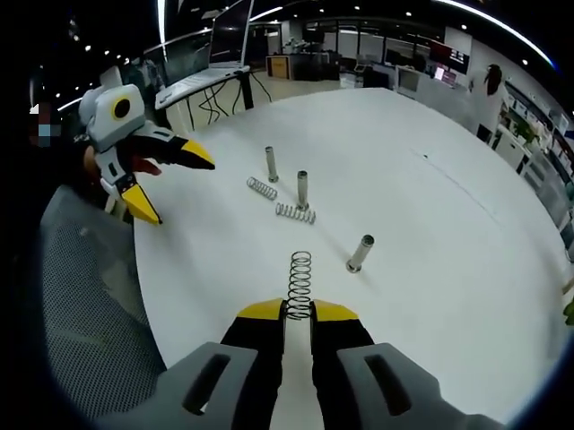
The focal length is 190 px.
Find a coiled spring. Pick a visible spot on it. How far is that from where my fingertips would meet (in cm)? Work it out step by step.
Where the fingertips would meet: pixel (299, 305), depth: about 12.5 cm
Coiled spring: pixel (288, 210), depth: about 25.5 cm
Forward = object depth - fingertip depth = 25.5 - 12.5 = 13.0 cm
Right of the fingertips: about -1.2 cm
Down from the fingertips: about -7.3 cm
Total distance = sqrt(forward^2 + right^2 + down^2) = sqrt(13.0^2 + (-1.2)^2 + (-7.3)^2) = 15.0 cm
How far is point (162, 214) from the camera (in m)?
0.266
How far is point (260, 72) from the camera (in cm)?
459.9
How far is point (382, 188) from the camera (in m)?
0.280
